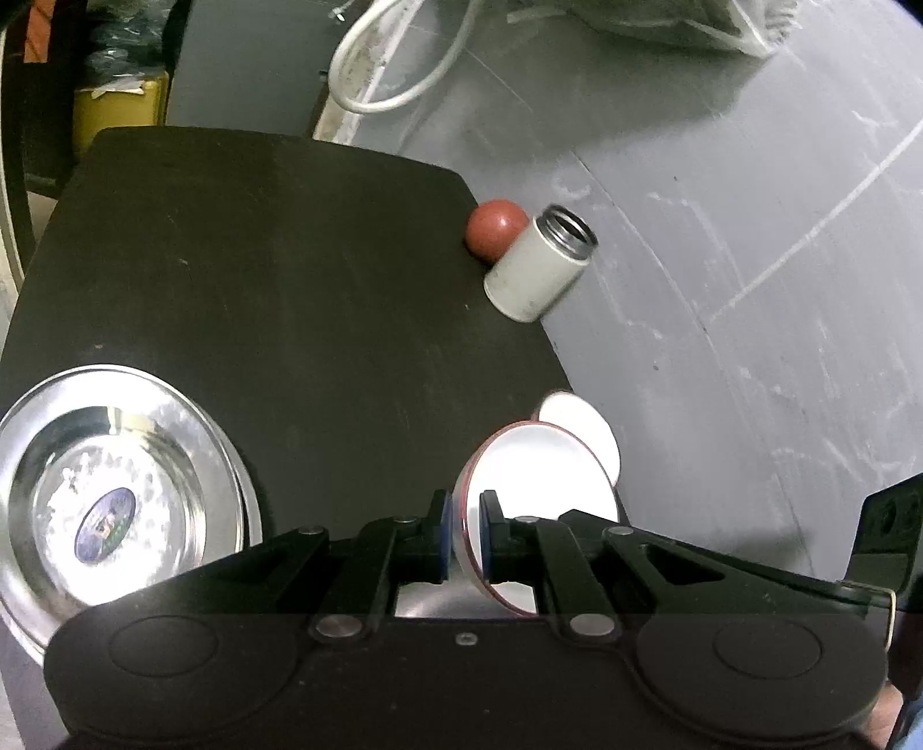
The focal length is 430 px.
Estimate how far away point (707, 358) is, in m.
0.303
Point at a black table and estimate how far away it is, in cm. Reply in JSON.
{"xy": [277, 277], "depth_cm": 30.2}
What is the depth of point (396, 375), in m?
0.314
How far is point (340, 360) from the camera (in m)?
0.295
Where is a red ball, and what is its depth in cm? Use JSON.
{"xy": [496, 228], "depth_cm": 40.9}
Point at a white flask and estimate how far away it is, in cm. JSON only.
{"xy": [540, 266], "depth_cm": 37.2}
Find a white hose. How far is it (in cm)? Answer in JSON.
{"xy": [415, 93], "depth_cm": 54.5}
